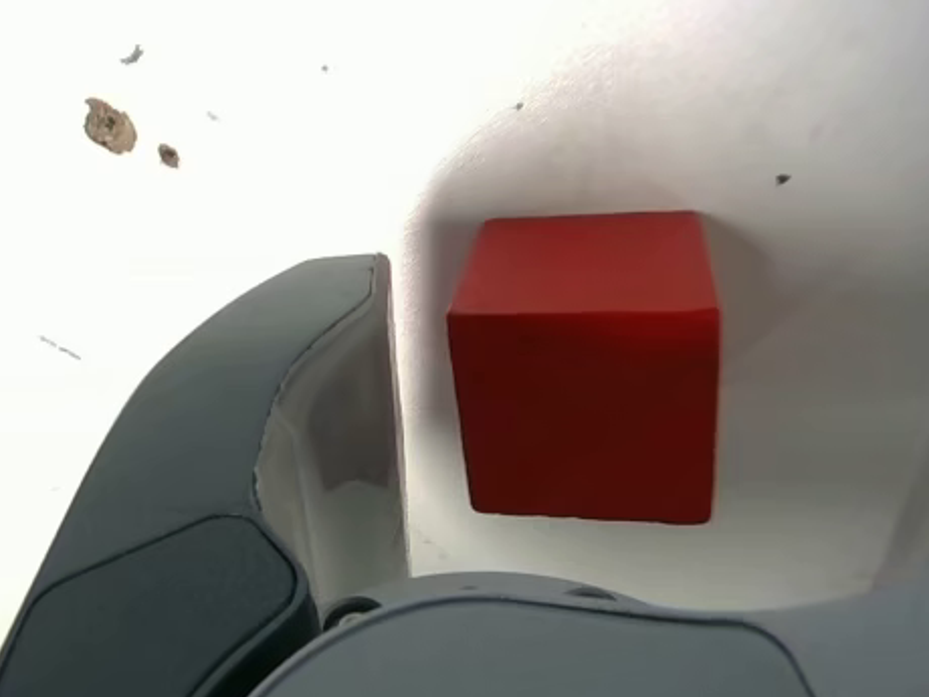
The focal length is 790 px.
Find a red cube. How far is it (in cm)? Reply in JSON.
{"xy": [584, 362], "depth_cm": 11.8}
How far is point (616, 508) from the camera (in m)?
0.128
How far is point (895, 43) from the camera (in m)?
0.122
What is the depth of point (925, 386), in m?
0.147
